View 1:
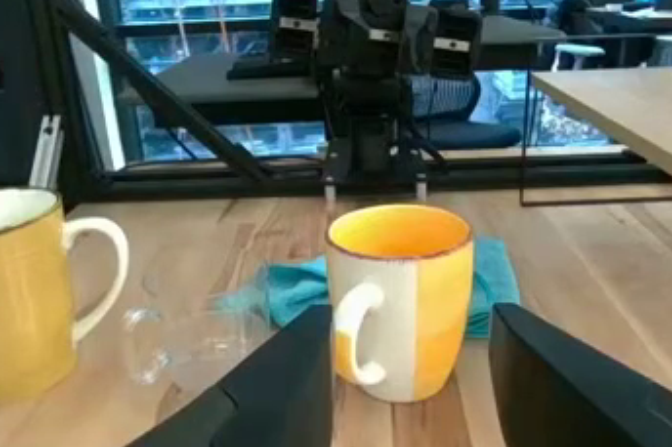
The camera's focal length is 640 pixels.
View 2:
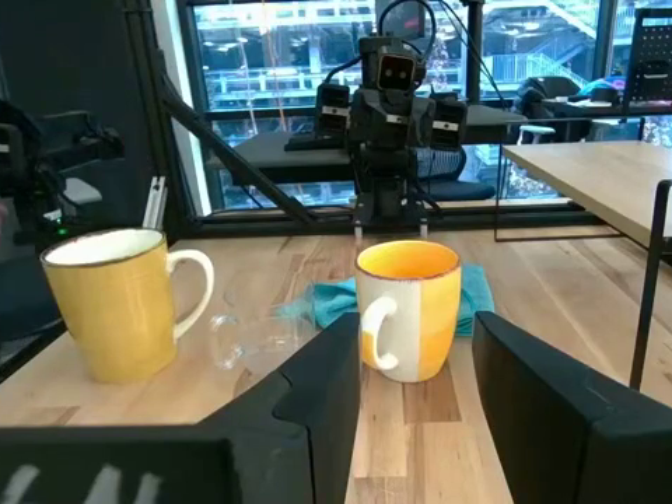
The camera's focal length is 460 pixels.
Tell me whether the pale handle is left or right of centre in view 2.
left
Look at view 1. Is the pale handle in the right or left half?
left
